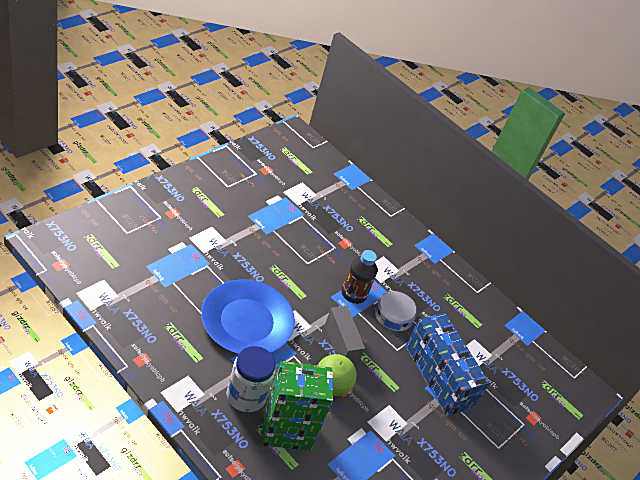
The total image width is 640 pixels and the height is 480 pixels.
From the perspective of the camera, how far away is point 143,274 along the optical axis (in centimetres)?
168.0

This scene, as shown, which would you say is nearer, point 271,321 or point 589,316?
point 271,321

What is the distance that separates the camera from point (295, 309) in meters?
1.707

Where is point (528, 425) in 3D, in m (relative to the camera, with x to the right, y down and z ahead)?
(0.411, 0.365, 1.640)

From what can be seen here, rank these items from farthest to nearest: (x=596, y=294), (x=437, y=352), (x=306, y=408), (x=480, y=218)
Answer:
1. (x=480, y=218)
2. (x=596, y=294)
3. (x=437, y=352)
4. (x=306, y=408)

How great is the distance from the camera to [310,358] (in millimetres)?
1632

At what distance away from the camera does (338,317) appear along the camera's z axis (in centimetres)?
164.2

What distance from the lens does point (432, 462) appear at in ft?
5.035

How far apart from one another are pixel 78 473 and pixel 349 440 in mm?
1037

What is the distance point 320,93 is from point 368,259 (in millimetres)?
650

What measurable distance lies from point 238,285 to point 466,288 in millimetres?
518

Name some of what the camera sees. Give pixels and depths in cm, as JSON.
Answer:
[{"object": "box", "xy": [297, 405], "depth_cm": 138.4}]

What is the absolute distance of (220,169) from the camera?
1939mm

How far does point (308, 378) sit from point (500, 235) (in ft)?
2.365

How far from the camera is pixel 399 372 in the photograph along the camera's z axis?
1.657 m

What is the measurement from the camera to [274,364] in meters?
1.465

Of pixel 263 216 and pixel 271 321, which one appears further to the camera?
pixel 263 216

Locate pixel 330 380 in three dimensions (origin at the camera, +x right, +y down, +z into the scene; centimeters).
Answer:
(1.8, 23.6, 139.9)
